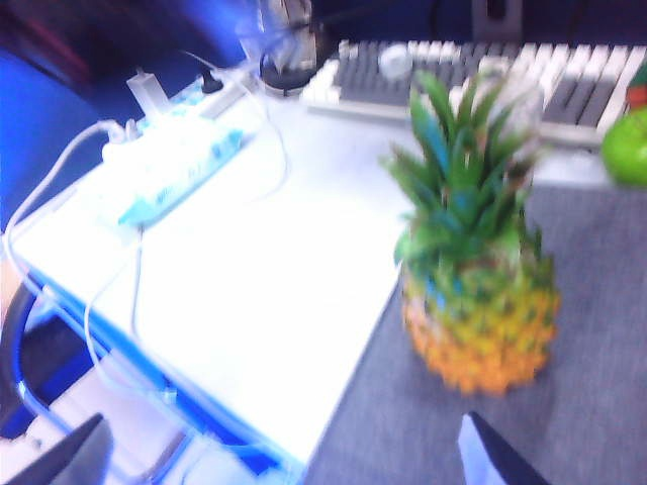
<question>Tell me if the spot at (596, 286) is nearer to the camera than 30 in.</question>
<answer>yes</answer>
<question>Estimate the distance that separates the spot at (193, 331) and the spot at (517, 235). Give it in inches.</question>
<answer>13.6 in</answer>
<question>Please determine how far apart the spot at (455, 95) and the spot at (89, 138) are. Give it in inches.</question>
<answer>22.7 in</answer>
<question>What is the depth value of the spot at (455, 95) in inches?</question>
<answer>22.9 in</answer>
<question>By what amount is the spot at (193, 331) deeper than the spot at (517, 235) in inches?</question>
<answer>9.1 in</answer>
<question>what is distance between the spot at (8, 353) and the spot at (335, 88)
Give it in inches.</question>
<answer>28.0 in</answer>
